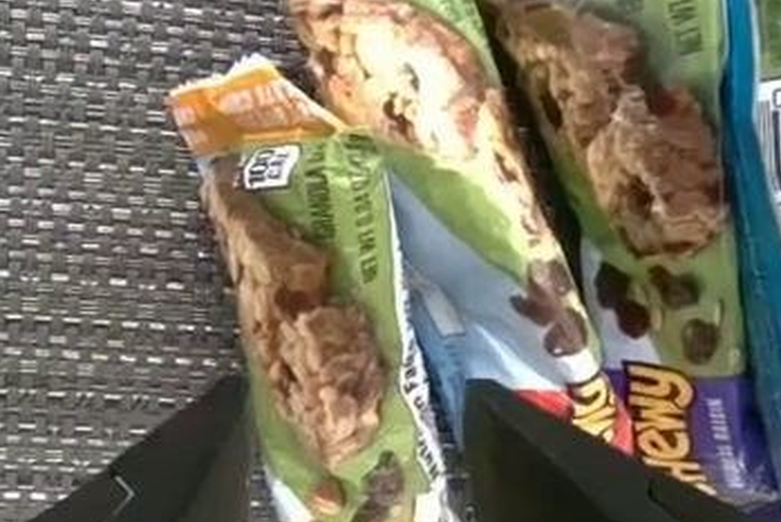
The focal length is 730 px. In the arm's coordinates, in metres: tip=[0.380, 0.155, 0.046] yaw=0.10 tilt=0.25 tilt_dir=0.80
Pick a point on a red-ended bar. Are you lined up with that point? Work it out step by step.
Red-ended bar: at (410, 52)
Going straight down, the gripper lands at: (350, 397)
Gap right in the picture ~ 0.009 m
Gap up in the picture ~ 0.053 m
Picture right, in the arm's axes = (cos(yaw), sin(yaw)) = (cos(0.10), sin(0.10)) = (0.995, 0.100)
Picture up, in the arm's axes = (-sin(yaw), cos(yaw)) = (-0.100, 0.995)
Move = gap right * picture right + gap up * picture up = 0.009 * (0.995, 0.100) + 0.053 * (-0.100, 0.995) = (0.004, 0.054) m
New position = tip + move = (0.380, 0.155) + (0.004, 0.054) = (0.384, 0.209) m
Length of the move = sqrt(0.004**2 + 0.054**2) = 0.054 m
Lined up (within 0.02 m)? 0.054 >= 0.02, so no
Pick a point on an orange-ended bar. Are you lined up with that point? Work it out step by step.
Orange-ended bar: at (309, 299)
Going straight down, the gripper lands at: (350, 397)
Gap right in the picture ~ -0.006 m
Gap up in the picture ~ 0.017 m
Picture right, in the arm's axes = (cos(yaw), sin(yaw)) = (cos(0.10), sin(0.10)) = (0.995, 0.100)
Picture up, in the arm's axes = (-sin(yaw), cos(yaw)) = (-0.100, 0.995)
Move = gap right * picture right + gap up * picture up = -0.006 * (0.995, 0.100) + 0.017 * (-0.100, 0.995) = (-0.008, 0.016) m
New position = tip + move = (0.380, 0.155) + (-0.008, 0.016) = (0.372, 0.171) m
Length of the move = sqrt((-0.008)**2 + 0.016**2) = 0.018 m
Lined up (within 0.02 m)? 0.018 < 0.02, so yes
